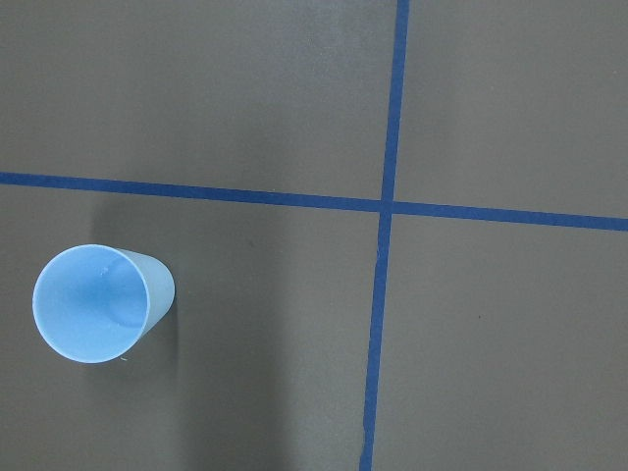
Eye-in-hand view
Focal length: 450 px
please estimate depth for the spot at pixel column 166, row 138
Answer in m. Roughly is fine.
It's 0.37 m away.
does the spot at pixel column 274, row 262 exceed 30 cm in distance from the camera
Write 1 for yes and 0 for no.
1
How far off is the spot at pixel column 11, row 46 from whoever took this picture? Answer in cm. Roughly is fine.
38 cm from the camera.
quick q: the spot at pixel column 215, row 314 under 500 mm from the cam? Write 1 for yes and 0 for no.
1
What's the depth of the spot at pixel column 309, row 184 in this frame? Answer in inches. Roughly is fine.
15 in, roughly.
